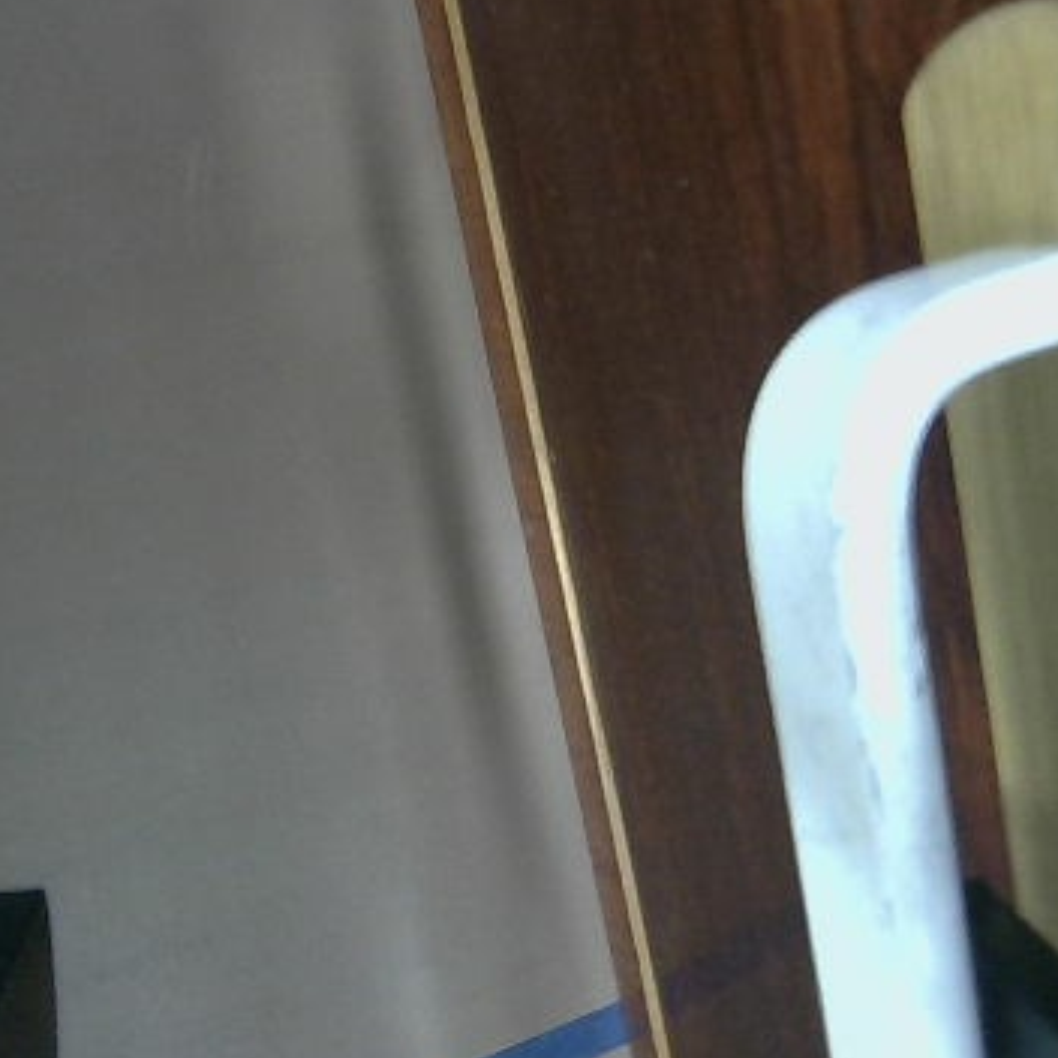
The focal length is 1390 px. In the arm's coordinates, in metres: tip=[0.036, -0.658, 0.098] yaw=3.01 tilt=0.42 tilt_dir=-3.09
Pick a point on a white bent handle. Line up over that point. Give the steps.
White bent handle: at (855, 392)
Where the gripper would land: (202, 712)
Error right in the picture ≈ 0.013 m
Error up in the picture ≈ 0.060 m
Picture right, in the arm's axes = (cos(yaw), sin(yaw)) = (cos(3.01), sin(3.01)) = (-0.991, 0.131)
Picture up, in the arm's axes = (-sin(yaw), cos(yaw)) = (-0.131, -0.991)
Move = error right · picture right + error up · picture up = 0.013 · (-0.991, 0.131) + 0.060 · (-0.131, -0.991) = (-0.021, -0.058) m
New position = tip + move = (0.036, -0.658) + (-0.021, -0.058) = (0.015, -0.716) m
Length of the move = √((-0.021)² + (-0.058)²) = 0.062 m
Lined up to begin with (within 0.02 m)? 0.062 ≥ 0.02, so no
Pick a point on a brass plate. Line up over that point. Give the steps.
Brass plate: at (1056, 121)
Where the gripper would land: (202, 712)
Error right in the picture ≈ 0.036 m
Error up in the picture ≈ 0.083 m
Picture right, in the arm's axes = (cos(yaw), sin(yaw)) = (cos(3.01), sin(3.01)) = (-0.991, 0.131)
Picture up, in the arm's axes = (-sin(yaw), cos(yaw)) = (-0.131, -0.991)
Move = error right · picture right + error up · picture up = 0.036 · (-0.991, 0.131) + 0.083 · (-0.131, -0.991) = (-0.047, -0.078) m
New position = tip + move = (0.036, -0.658) + (-0.047, -0.078) = (-0.011, -0.736) m
Length of the move = √((-0.047)² + (-0.078)²) = 0.091 m
Lined up to begin with (within 0.02 m)? 0.091 ≥ 0.02, so no
